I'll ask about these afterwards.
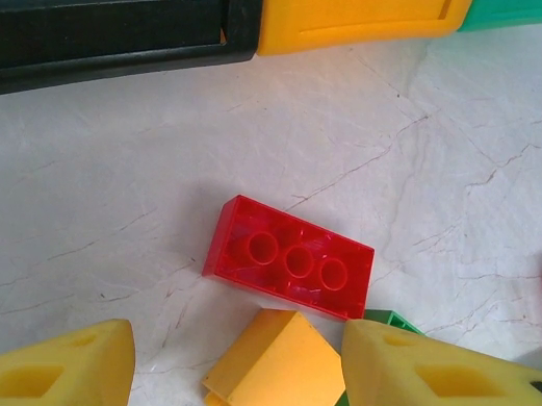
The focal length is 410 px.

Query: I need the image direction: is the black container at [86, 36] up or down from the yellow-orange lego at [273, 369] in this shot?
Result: up
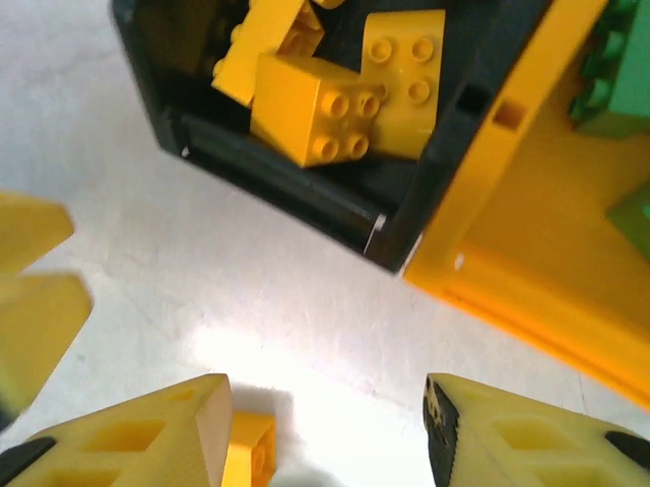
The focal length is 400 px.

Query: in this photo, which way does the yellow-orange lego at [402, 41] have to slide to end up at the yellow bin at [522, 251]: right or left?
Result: right
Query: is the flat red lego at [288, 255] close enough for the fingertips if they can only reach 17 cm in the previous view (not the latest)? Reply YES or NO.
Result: YES
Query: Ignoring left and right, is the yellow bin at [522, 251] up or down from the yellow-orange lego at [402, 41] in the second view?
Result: down
